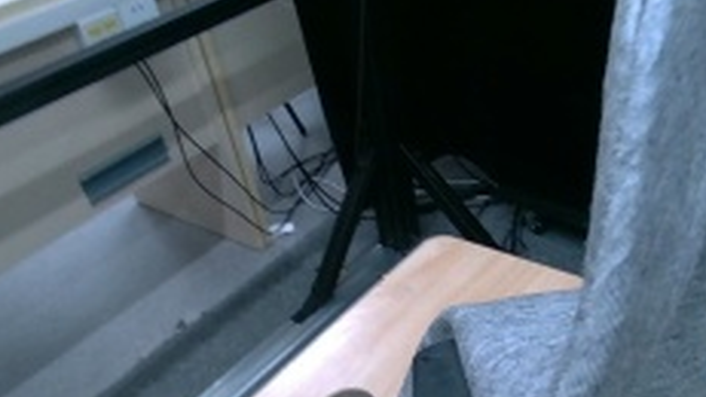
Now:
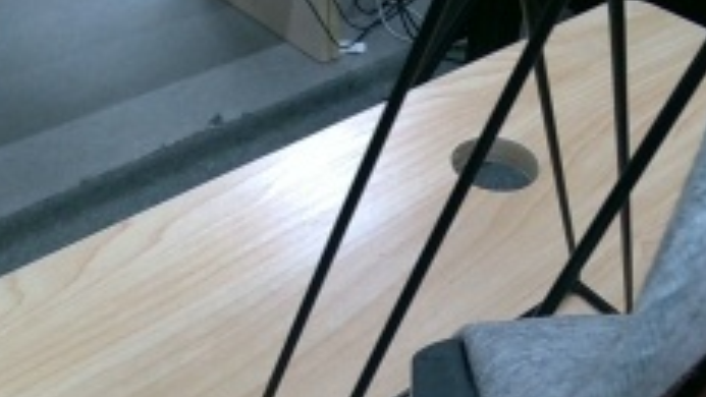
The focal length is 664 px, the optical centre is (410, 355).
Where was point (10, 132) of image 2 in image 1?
[10, 381]
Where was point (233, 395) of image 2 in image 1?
out of view
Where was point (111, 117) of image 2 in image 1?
[92, 345]
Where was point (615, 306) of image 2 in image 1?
out of view
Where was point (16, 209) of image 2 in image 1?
out of view
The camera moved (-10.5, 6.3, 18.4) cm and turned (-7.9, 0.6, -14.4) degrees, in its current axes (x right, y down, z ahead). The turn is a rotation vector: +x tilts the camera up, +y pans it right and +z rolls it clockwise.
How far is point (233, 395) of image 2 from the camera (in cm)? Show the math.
Same point in image 1: out of view, so can't triangulate
Estimated depth ≈ 26.5 cm
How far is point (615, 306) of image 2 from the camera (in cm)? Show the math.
Same point in image 1: out of view, so can't triangulate
Estimated depth ≈ 30.7 cm
